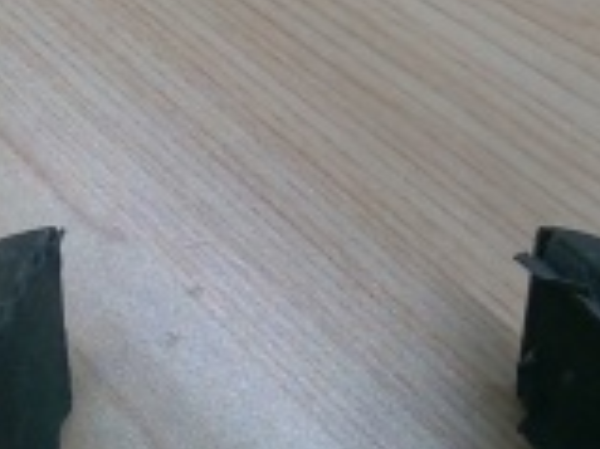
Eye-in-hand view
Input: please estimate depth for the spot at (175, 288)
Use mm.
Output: About 114 mm
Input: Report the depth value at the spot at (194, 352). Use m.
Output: About 0.109 m
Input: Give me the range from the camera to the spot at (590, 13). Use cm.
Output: About 14.8 cm
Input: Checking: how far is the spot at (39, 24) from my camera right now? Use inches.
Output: About 5.5 in
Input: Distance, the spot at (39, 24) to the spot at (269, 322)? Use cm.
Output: About 6.8 cm
